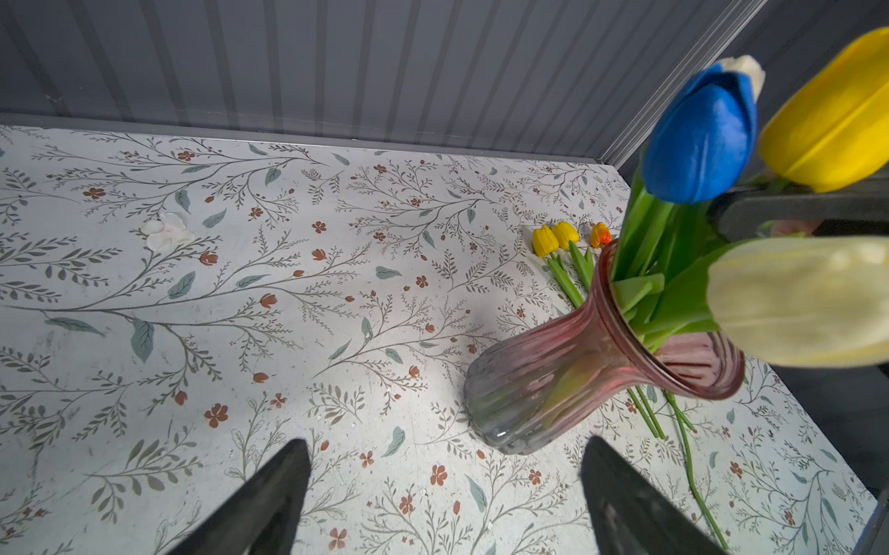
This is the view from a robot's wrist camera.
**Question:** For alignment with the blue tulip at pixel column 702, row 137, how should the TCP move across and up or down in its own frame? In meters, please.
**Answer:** Right 0.091 meters and up 0.080 meters.

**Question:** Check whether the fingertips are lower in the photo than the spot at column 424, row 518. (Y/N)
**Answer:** N.

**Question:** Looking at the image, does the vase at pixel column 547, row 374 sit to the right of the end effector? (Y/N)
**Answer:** Y.

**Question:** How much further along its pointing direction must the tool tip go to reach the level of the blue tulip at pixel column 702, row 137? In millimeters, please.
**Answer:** Approximately 57 millimeters.

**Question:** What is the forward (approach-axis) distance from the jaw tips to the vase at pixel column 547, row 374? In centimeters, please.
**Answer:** Approximately 11.3 centimeters.

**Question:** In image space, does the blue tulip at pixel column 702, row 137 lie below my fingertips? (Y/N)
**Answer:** N.

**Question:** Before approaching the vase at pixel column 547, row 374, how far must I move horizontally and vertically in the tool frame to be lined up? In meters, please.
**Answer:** Right 0.077 meters and down 0.077 meters.

